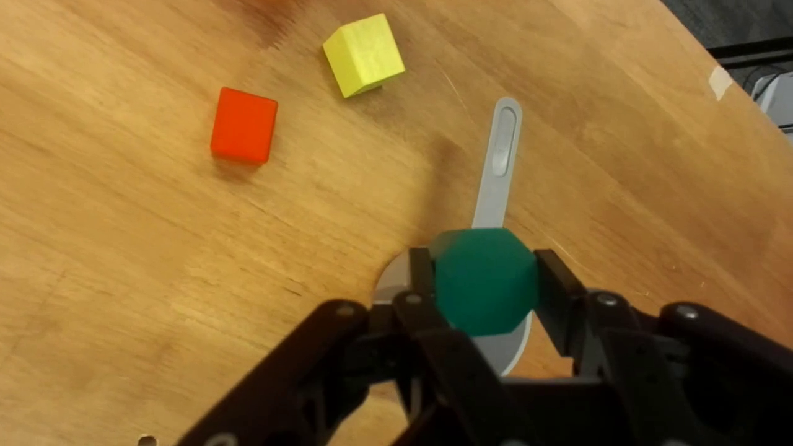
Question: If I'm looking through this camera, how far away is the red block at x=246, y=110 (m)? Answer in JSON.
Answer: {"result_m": 0.228}

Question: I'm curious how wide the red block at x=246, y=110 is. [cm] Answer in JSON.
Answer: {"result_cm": 2.7}

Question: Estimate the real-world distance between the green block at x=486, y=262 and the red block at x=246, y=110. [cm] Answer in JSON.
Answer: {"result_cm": 14.5}

